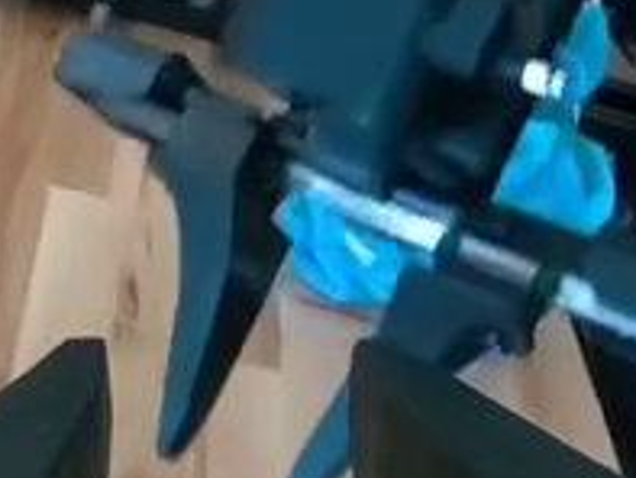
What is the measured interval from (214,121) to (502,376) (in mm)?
360

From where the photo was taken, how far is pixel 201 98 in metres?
0.280

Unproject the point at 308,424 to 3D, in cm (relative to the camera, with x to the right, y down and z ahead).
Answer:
(-0.7, 9.0, 51.5)

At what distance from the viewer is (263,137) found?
0.273 m

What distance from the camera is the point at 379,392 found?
0.098m

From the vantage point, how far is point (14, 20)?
2.249 feet

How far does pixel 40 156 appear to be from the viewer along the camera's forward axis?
590 mm

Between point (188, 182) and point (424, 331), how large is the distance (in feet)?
0.230

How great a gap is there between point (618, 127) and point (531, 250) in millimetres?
611

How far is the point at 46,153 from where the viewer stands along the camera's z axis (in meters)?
0.594

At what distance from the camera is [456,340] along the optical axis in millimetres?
261

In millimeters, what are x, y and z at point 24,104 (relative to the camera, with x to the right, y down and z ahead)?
(-180, -82, 621)

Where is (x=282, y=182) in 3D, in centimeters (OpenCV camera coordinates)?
(-1.0, -1.5, 28.0)

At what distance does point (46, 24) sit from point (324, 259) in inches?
10.95

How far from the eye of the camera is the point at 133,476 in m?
0.452

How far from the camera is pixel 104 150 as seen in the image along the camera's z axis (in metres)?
0.617

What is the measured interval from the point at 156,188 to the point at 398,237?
0.359 metres
